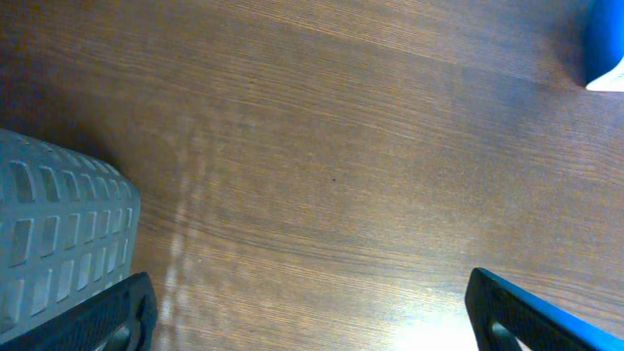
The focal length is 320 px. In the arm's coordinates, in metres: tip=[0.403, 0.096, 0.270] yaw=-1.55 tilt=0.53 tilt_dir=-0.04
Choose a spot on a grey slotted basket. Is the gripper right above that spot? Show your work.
Grey slotted basket: pixel (70, 203)
Spot straight below the gripper: (303, 221)
Gap right in the picture ≈ -0.169 m
Gap up in the picture ≈ 0.023 m
Picture right, in the arm's axes = (cos(yaw), sin(yaw)) = (cos(-1.55), sin(-1.55)) = (0.021, -1.000)
Picture up, in the arm's axes = (-sin(yaw), cos(yaw)) = (1.000, 0.021)
Move = gap right * picture right + gap up * picture up = -0.169 * (0.021, -1.000) + 0.023 * (1.000, 0.021) = (0.019, 0.169) m
Goal = tip + move = (0.403, 0.096) + (0.019, 0.169) = (0.422, 0.265) m
Length of the move = sqrt(0.019^2 + 0.169^2) = 0.170 m
Lined up (within 0.02 m)? 0.170 >= 0.02, so no
